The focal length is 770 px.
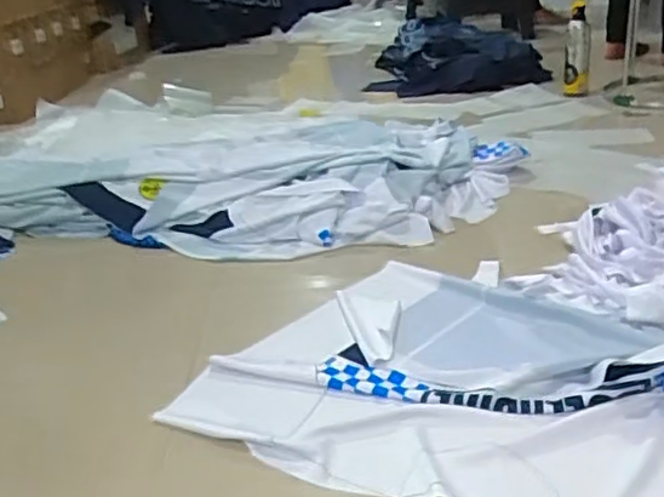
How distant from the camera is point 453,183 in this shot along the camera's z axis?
1436 mm

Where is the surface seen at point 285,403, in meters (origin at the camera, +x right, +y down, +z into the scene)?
(-0.052, 0.173, 0.867)

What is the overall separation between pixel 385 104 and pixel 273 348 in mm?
1210

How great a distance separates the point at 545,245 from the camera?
1217 mm

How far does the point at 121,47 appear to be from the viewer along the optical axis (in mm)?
2460

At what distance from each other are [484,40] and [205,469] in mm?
1948

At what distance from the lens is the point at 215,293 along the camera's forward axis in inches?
45.40

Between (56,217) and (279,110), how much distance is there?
77.7cm

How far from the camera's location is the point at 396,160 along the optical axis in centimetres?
136.5

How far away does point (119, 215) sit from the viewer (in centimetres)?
133.4

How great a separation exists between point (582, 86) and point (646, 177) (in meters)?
0.689

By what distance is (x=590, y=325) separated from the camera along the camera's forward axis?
954mm

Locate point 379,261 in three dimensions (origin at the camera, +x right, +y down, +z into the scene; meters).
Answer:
(0.077, 0.020, 1.218)

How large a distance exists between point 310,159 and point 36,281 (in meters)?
0.499

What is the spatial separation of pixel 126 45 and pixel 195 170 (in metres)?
1.273

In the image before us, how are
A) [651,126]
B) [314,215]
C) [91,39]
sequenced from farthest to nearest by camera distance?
[91,39], [651,126], [314,215]

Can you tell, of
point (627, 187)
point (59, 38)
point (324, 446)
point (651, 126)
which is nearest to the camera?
point (324, 446)

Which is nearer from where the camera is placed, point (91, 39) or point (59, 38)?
point (59, 38)

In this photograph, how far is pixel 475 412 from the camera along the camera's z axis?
2.690 ft

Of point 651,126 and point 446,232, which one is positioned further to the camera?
point 651,126

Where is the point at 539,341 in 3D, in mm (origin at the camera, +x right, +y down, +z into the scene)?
(265, 118, 968)

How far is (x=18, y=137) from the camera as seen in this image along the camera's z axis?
5.759 ft

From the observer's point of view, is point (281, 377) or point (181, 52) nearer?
point (281, 377)
